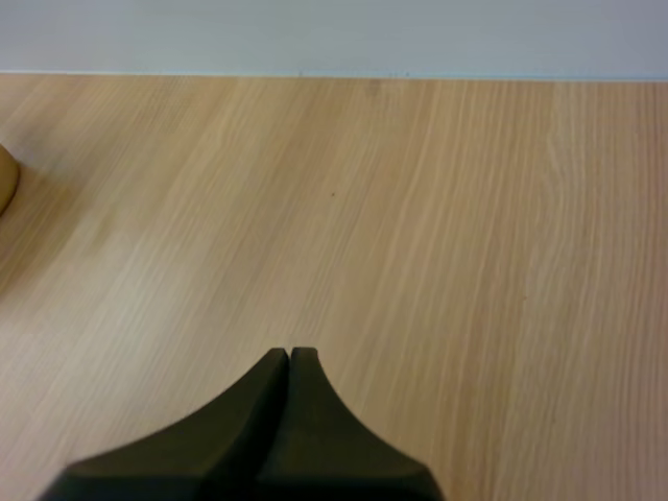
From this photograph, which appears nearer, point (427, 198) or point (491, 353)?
point (491, 353)

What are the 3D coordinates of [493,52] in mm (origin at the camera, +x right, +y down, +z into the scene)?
(110, -142, 281)

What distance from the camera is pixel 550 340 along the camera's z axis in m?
0.203

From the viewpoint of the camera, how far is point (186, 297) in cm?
27.1

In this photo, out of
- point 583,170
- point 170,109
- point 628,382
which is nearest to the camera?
point 628,382

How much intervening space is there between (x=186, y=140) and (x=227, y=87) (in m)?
0.068

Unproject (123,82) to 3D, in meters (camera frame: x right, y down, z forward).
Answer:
(-0.227, -0.183, 0.426)

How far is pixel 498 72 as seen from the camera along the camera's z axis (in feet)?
0.964

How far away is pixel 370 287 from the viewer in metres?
0.241

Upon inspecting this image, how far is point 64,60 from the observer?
45.0cm

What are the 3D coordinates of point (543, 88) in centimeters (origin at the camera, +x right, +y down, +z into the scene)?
(14.6, -11.8, 28.4)

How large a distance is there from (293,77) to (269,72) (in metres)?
0.025

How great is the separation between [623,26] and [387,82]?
15.6 cm

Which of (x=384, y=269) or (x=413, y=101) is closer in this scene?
(x=384, y=269)

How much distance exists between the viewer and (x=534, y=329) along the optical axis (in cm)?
20.7

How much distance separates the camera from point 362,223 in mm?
265

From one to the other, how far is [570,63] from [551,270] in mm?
153

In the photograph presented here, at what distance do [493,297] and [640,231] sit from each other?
88 millimetres

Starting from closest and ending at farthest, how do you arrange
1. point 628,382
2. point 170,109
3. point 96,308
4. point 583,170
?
1. point 628,382
2. point 583,170
3. point 96,308
4. point 170,109

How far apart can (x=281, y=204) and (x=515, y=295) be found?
165 millimetres

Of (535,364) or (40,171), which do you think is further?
(40,171)

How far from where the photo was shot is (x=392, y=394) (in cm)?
20.9

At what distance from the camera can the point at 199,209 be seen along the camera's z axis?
1.009 feet
